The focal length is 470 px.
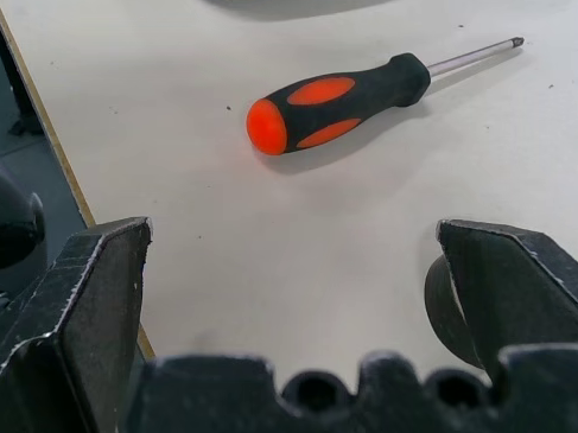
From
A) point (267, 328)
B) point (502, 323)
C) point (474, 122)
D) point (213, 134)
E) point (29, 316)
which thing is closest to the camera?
point (29, 316)

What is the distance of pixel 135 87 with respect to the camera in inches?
7.53

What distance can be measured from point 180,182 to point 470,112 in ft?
0.483

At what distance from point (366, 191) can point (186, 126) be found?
7.7 cm

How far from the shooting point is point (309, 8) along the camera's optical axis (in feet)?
0.805

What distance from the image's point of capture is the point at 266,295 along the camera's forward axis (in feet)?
0.514

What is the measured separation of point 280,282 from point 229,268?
0.059ft

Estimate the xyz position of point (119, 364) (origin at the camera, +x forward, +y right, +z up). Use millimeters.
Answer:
(74, -27, -24)

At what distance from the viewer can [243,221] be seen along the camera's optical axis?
17.1cm

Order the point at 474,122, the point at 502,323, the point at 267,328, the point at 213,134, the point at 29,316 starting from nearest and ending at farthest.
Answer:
the point at 29,316
the point at 502,323
the point at 267,328
the point at 213,134
the point at 474,122

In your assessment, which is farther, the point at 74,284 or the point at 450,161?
the point at 450,161

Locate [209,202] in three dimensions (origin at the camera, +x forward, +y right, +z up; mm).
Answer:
(172, -29, 5)

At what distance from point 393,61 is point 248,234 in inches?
4.16

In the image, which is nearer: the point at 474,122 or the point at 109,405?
the point at 109,405

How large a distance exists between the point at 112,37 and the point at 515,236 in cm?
18.8

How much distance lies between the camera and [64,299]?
2.42 inches

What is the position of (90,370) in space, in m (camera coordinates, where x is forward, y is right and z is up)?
(0.063, -0.027, -0.021)

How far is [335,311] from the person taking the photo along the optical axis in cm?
16.0

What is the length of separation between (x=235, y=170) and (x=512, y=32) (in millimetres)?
200

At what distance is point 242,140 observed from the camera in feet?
0.628

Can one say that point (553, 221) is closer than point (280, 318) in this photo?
No

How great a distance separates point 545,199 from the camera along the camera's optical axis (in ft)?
0.703

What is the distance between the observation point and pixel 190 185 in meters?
0.173
